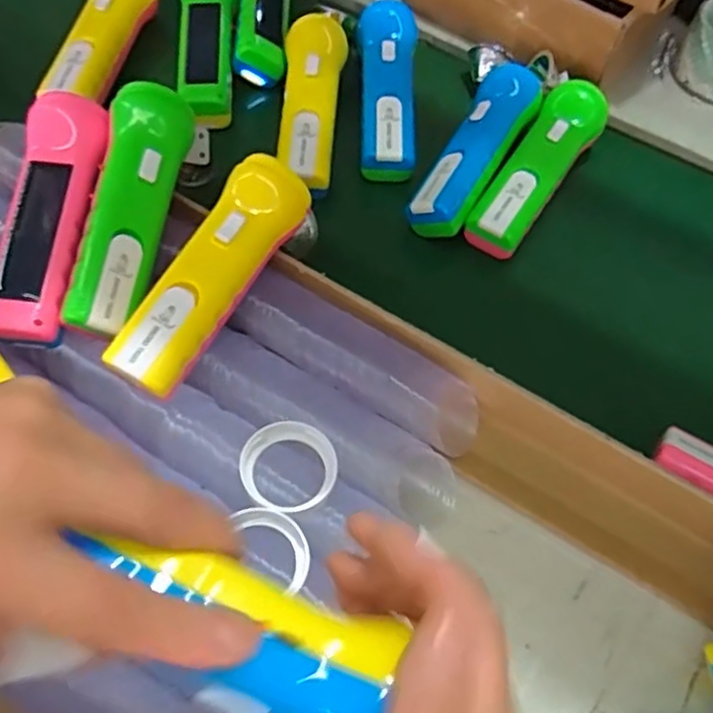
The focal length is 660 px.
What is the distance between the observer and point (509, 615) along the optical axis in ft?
1.220

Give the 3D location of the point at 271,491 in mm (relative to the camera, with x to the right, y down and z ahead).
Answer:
(-50, 79, 382)

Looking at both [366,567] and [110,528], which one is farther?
[366,567]

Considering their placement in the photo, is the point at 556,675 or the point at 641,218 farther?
the point at 641,218

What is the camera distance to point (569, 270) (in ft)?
1.810

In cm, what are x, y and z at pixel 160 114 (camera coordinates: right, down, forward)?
(-12.1, -14.9, 41.8)

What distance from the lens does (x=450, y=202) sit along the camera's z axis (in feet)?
1.620

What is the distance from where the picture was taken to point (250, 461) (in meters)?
0.376

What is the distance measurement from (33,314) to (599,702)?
0.385 meters

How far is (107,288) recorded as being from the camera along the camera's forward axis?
1.269ft

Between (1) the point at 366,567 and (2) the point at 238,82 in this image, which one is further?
(2) the point at 238,82

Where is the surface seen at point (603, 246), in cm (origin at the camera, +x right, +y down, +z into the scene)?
(20.5, -9.0, 55.7)

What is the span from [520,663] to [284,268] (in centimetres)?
27.5

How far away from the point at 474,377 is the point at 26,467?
0.282 m

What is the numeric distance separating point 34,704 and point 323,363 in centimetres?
24.1

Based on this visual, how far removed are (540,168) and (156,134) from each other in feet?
0.919

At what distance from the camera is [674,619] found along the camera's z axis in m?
0.377

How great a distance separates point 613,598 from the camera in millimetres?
380

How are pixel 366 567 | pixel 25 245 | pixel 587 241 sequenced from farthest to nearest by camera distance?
pixel 587 241, pixel 25 245, pixel 366 567

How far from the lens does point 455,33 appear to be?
2.100 ft

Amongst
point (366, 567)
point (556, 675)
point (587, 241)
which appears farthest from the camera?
point (587, 241)

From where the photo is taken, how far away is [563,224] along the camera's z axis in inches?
21.99

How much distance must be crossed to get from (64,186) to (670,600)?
1.451ft
